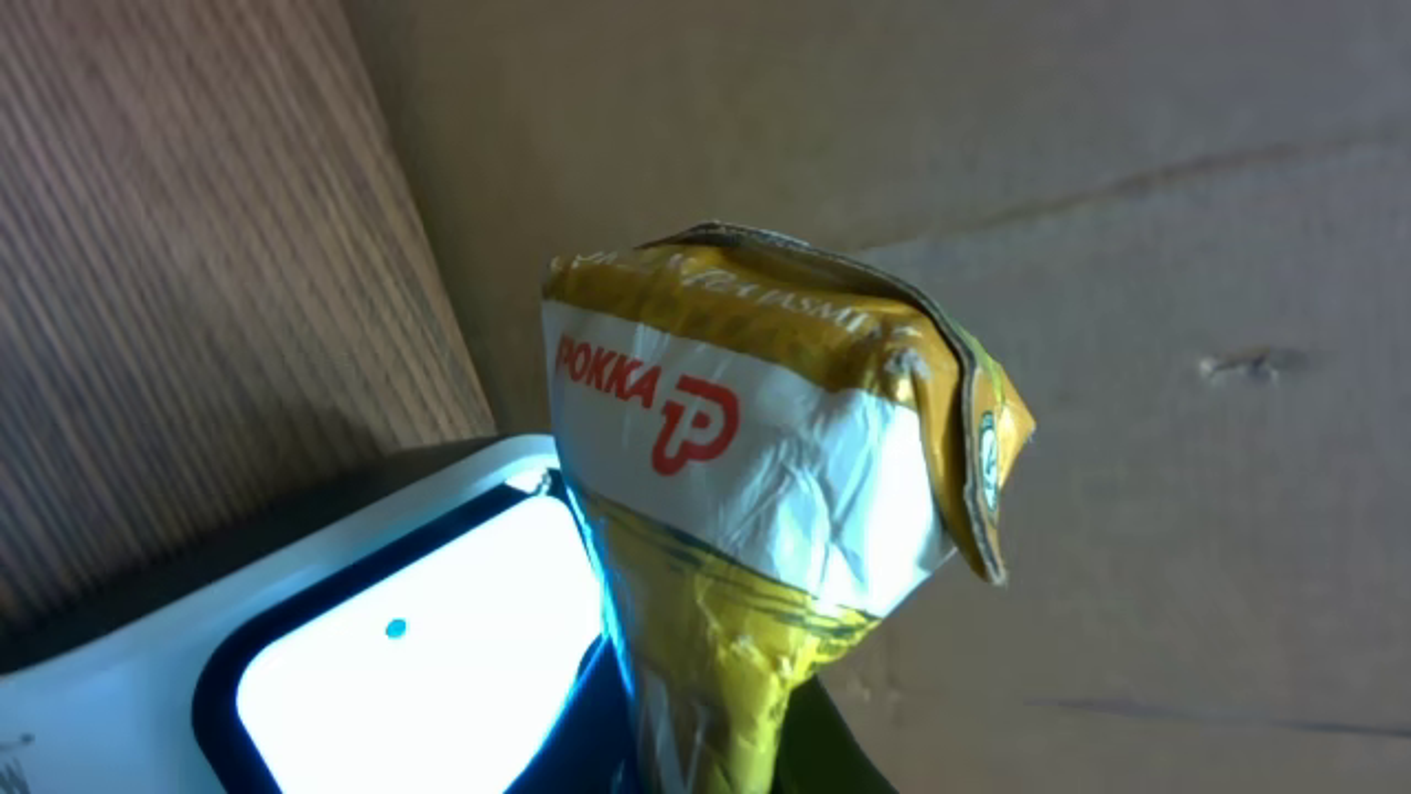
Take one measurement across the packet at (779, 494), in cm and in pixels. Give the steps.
Physical span ≈ 5.2 cm
Endpoints: (588, 544), (1030, 429)
Apparent span = sqrt((1030 - 588)^2 + (544 - 429)^2) = 457 px
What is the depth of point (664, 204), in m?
0.222
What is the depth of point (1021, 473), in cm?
19.7
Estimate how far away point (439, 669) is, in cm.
14.7
